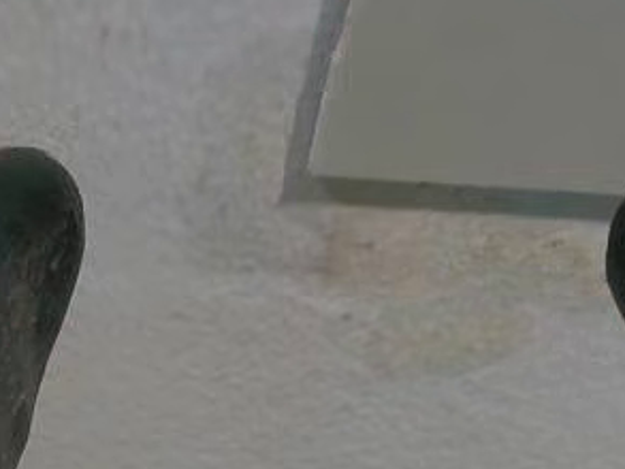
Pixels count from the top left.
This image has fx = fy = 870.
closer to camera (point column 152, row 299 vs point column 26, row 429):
point column 26, row 429
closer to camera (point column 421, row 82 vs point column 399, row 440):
point column 421, row 82
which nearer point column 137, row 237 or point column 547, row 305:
point column 137, row 237
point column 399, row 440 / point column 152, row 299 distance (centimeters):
8.3
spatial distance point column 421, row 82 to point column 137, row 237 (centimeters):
6.6
